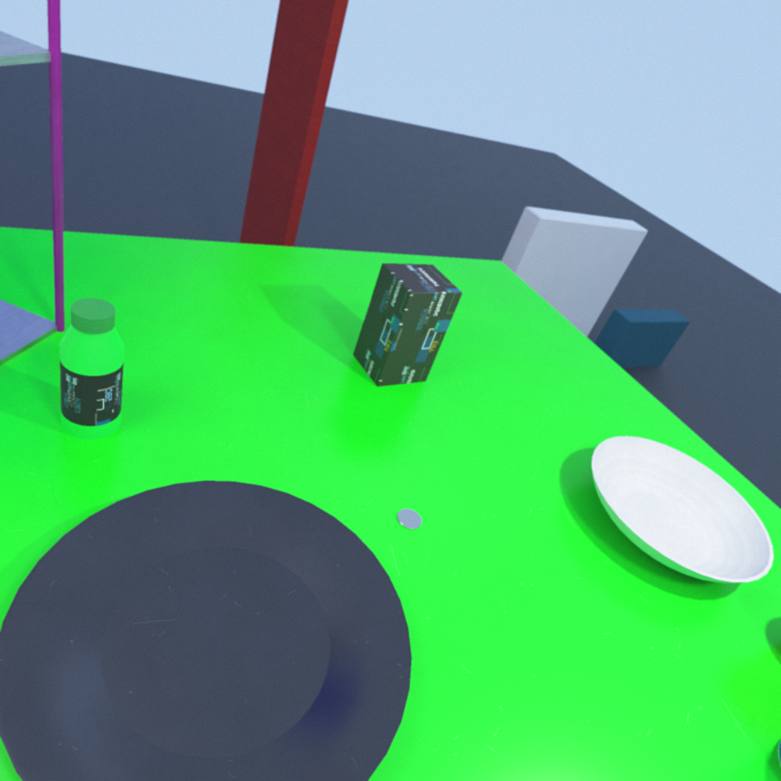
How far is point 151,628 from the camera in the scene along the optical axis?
0.388 m

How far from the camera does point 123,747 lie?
1.081ft

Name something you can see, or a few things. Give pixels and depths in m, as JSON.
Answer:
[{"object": "box", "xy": [405, 323], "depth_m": 0.638}, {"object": "bowl", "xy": [680, 511], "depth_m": 0.661}]

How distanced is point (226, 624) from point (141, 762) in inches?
3.70

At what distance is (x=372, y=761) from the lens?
1.149 feet

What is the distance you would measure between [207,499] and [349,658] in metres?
0.161

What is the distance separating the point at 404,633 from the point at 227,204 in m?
2.577

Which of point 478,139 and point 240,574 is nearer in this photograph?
point 240,574

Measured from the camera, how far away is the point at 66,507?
444mm

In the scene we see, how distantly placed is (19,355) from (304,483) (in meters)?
0.287

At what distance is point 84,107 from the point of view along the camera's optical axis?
3.105 metres

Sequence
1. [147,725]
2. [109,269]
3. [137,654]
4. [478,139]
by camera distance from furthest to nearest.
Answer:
[478,139]
[109,269]
[137,654]
[147,725]

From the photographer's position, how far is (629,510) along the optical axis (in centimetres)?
63.5

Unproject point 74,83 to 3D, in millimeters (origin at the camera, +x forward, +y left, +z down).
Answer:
(3356, 1753, -1705)

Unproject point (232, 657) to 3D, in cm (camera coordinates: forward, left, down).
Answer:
(38.9, 10.2, 17.2)

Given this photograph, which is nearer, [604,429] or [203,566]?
[203,566]

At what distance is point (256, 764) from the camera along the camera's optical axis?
343mm

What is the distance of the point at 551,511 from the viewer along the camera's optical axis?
0.603 meters
